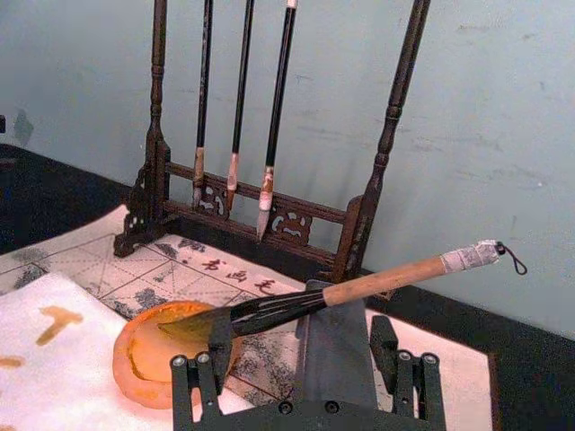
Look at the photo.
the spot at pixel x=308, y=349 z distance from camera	8.7 inches.
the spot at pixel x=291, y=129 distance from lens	18.0 inches.
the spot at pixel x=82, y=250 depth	15.9 inches.
